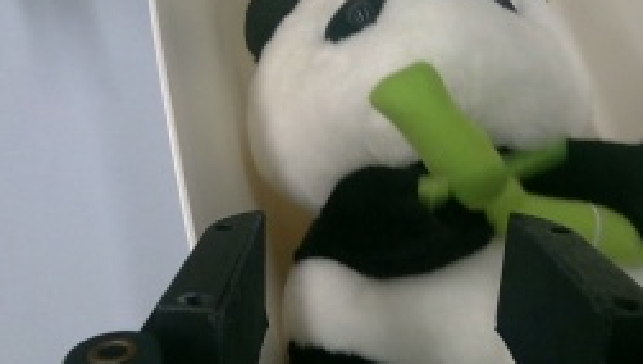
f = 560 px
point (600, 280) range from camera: 3 in.
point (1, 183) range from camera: 12 in.
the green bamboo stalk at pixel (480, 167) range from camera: 6 in.
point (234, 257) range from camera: 3 in.
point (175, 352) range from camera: 3 in.
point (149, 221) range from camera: 12 in.
